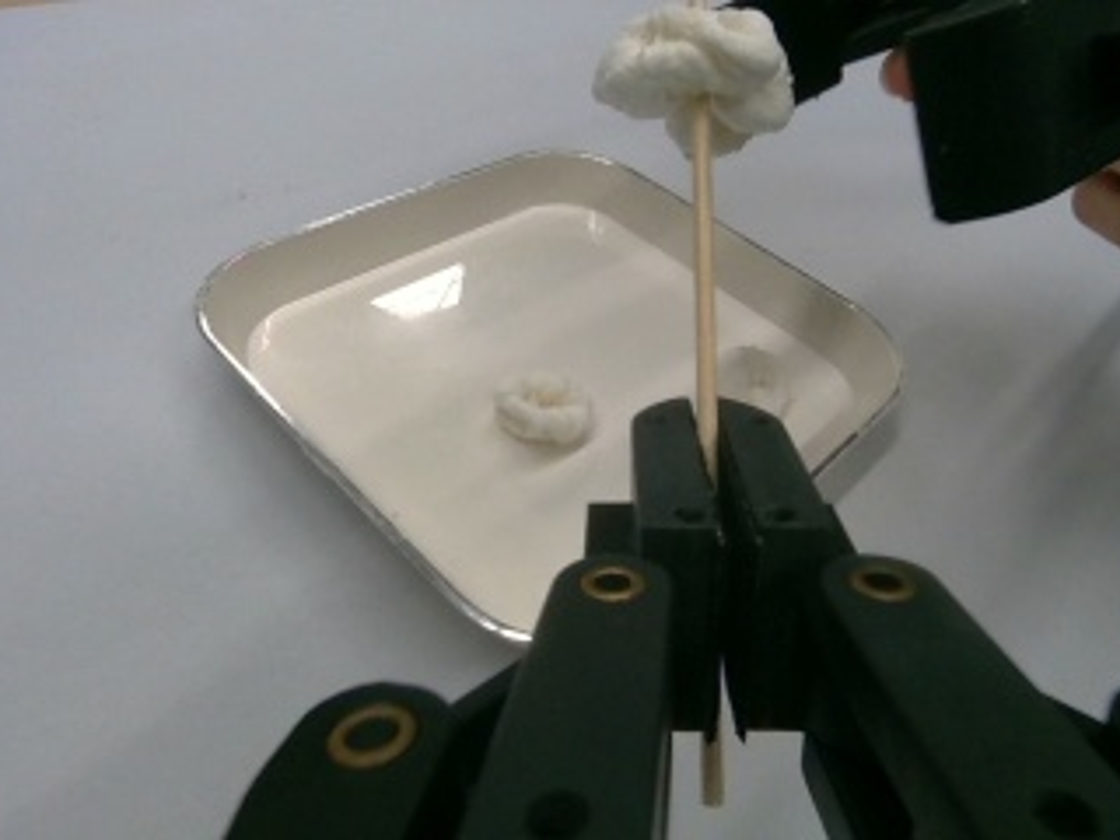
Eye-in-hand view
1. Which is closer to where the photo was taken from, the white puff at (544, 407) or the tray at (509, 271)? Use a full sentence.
Comparing how far the white puff at (544, 407) and the tray at (509, 271) are from the camera, the nearer is the white puff.
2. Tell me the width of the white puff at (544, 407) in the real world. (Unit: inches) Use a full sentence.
The white puff at (544, 407) is approximately 0.9 inches in width.
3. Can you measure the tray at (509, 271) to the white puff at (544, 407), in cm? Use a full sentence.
The white puff at (544, 407) lies at a distance from the tray at (509, 271) of about 7.3 centimeters.
